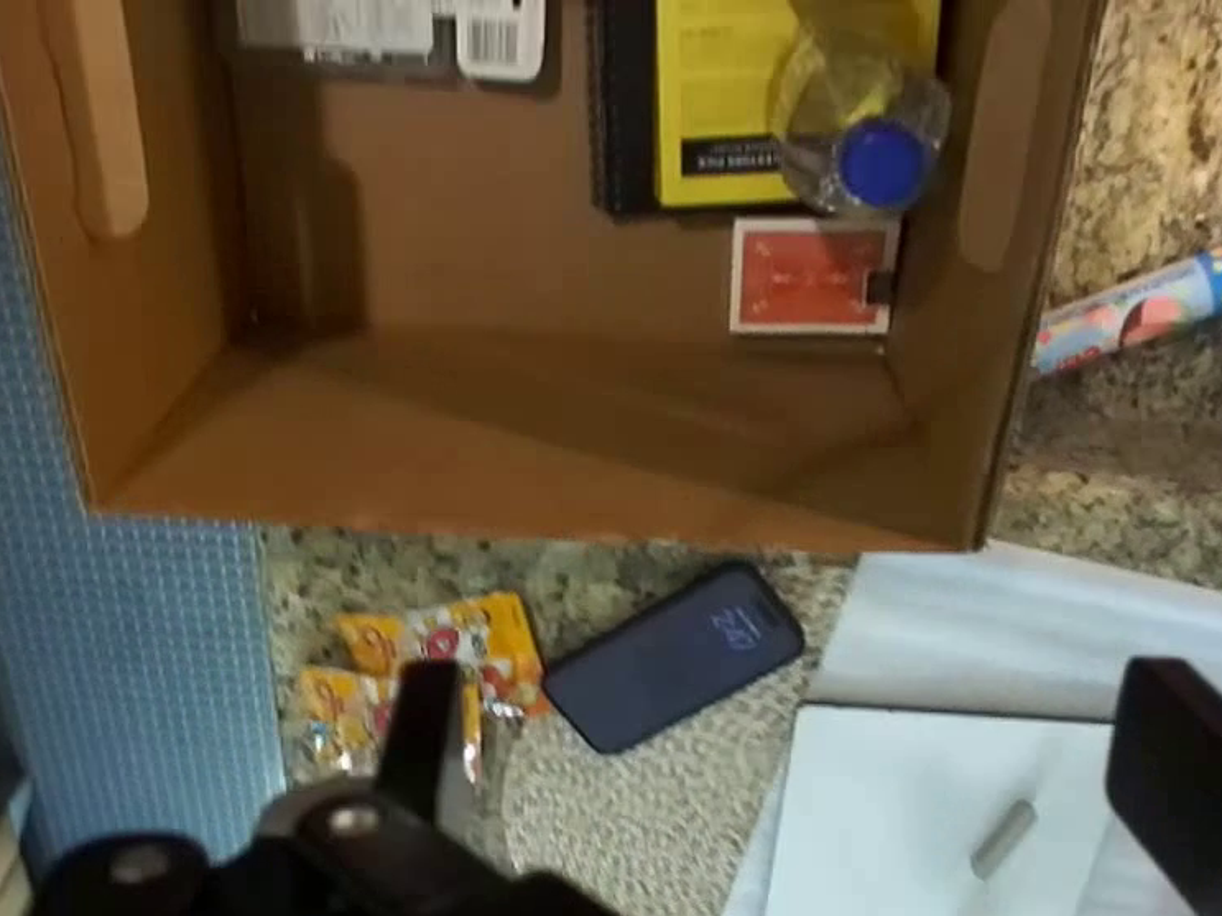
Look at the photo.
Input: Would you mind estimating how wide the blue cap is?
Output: around 0.035 m
